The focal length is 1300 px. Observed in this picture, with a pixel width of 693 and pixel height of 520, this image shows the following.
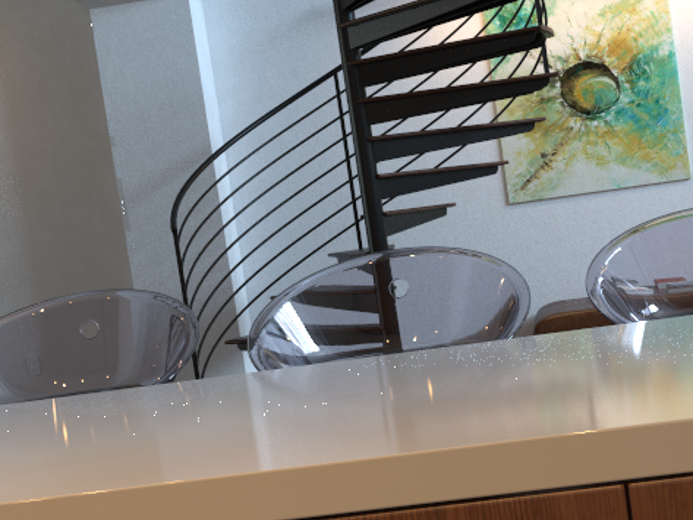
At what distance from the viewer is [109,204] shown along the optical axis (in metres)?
8.22

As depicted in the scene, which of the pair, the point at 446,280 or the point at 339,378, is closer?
the point at 339,378

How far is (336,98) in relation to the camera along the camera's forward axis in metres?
7.95

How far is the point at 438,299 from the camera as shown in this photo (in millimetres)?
2568

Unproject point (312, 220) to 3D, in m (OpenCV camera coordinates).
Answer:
(-0.20, -0.24, 8.01)

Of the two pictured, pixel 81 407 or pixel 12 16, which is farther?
pixel 12 16

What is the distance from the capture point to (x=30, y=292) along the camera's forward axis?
8.33 m

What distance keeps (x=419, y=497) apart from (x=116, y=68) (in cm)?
692

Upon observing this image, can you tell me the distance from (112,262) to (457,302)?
593cm

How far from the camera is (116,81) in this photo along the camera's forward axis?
25.8 ft

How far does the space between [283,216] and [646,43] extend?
7.94ft

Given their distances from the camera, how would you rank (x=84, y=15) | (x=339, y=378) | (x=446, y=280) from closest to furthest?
1. (x=339, y=378)
2. (x=446, y=280)
3. (x=84, y=15)

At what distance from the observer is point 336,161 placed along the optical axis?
7.97 meters

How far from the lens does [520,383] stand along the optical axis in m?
1.57

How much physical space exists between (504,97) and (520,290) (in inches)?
167

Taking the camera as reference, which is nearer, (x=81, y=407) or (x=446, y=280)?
(x=81, y=407)

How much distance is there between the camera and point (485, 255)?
8.30 feet

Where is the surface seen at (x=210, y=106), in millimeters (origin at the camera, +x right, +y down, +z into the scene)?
(-808, -918, 7894)

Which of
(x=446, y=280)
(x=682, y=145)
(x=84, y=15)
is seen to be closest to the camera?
(x=446, y=280)

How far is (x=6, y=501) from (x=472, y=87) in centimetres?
527

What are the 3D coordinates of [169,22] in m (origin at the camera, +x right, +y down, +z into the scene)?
(-1.03, -1.39, 7.78)

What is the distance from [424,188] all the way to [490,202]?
1.25 metres

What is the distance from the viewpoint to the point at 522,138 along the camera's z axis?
777 centimetres
